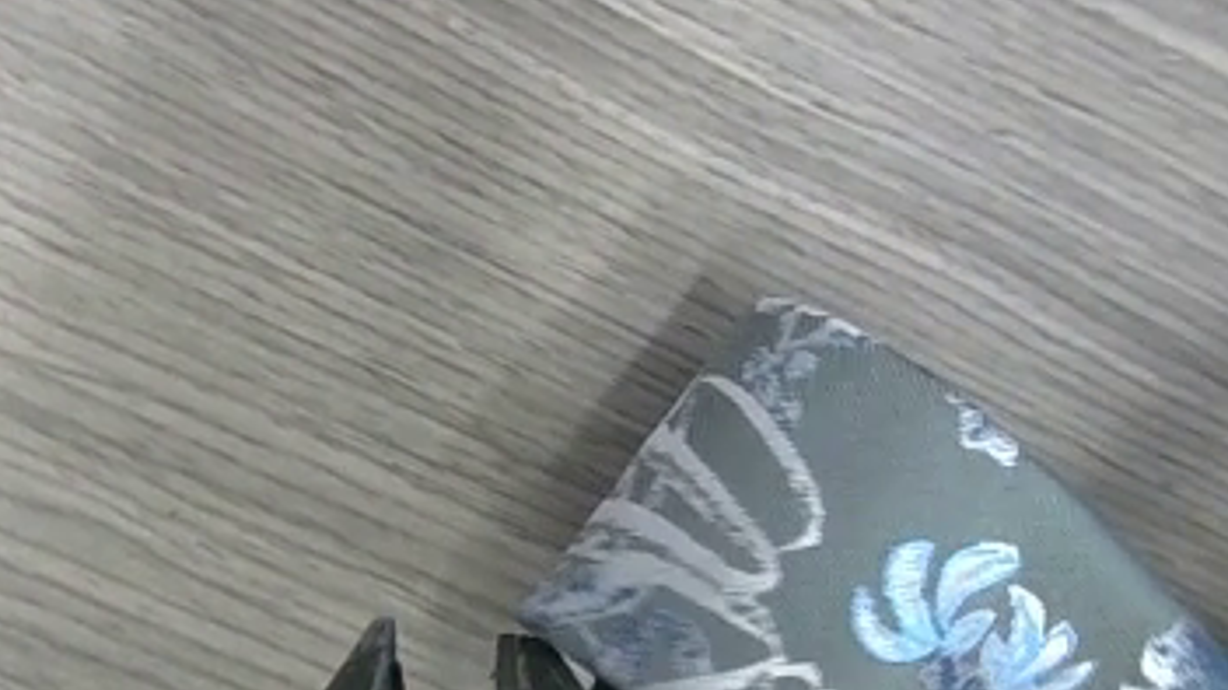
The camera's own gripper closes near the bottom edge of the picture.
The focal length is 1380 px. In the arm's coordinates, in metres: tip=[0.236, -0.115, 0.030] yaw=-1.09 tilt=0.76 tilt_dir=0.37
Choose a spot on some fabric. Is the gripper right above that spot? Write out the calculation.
Fabric: at (879, 635)
Going straight down, the gripper lands at: (444, 630)
Error right in the picture: about 0.039 m
Error up in the picture: about 0.008 m
Picture right, in the arm's axes = (cos(yaw), sin(yaw)) = (cos(-1.09), sin(-1.09)) = (0.462, -0.887)
Picture up, in the arm's axes = (-sin(yaw), cos(yaw)) = (0.887, 0.462)
Move = error right * picture right + error up * picture up = 0.039 * (0.462, -0.887) + 0.008 * (0.887, 0.462) = (0.025, -0.031) m
Target = tip + move = (0.236, -0.115) + (0.025, -0.031) = (0.261, -0.146) m
Length of the move = sqrt(0.025^2 + (-0.031)^2) = 0.040 m
Lined up (within 0.02 m)? 0.040 >= 0.02, so no
